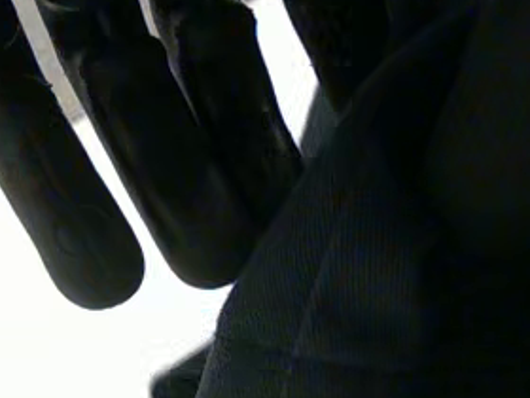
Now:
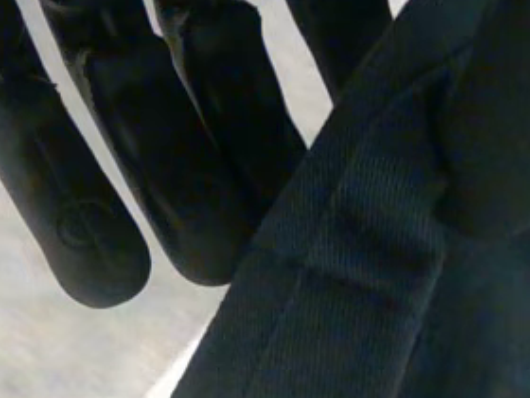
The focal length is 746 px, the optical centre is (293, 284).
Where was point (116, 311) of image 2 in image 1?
hidden
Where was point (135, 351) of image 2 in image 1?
hidden
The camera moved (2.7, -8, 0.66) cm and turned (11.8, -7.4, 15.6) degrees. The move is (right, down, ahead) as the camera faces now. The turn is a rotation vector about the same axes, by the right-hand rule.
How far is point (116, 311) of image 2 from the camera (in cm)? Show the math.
Match in image 1: hidden, so can't triangulate
Depth ≈ 64.9 cm
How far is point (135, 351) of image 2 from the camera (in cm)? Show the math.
Match in image 1: hidden, so can't triangulate
Depth ≈ 65.6 cm
